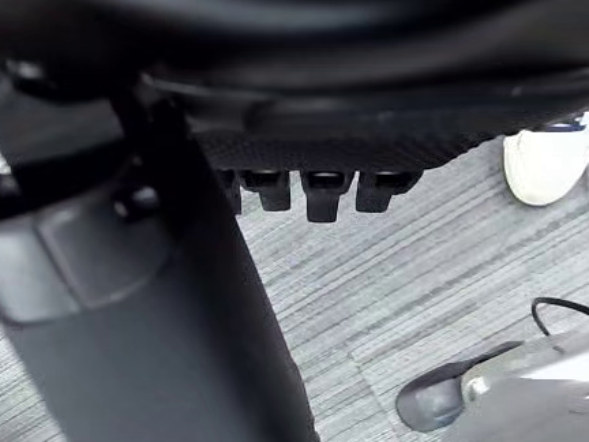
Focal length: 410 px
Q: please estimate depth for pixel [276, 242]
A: 0.622 metres
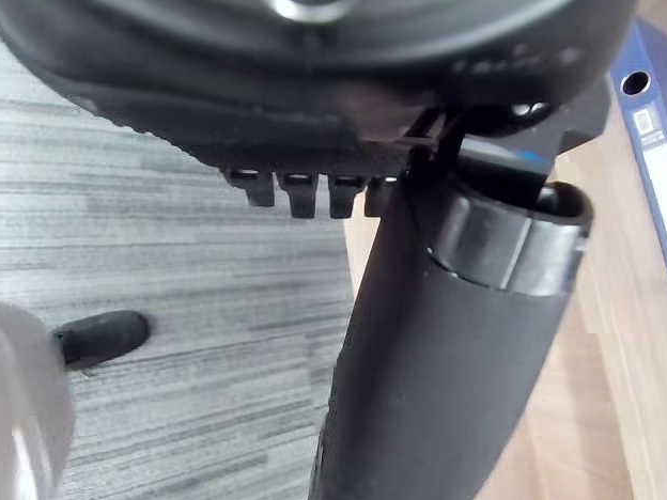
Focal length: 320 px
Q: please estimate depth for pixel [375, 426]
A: 0.049 metres
